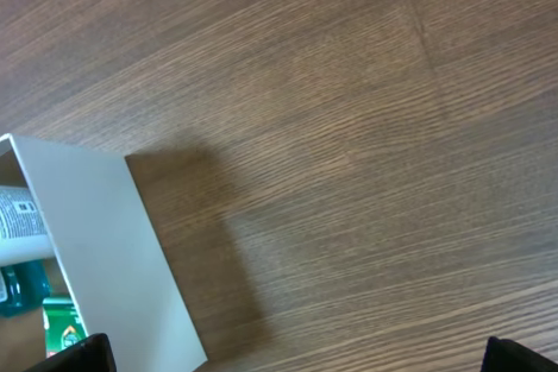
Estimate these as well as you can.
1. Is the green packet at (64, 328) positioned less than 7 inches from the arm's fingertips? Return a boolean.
False
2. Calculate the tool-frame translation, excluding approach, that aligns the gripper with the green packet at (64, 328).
7.7 inches left, then 5.5 inches down
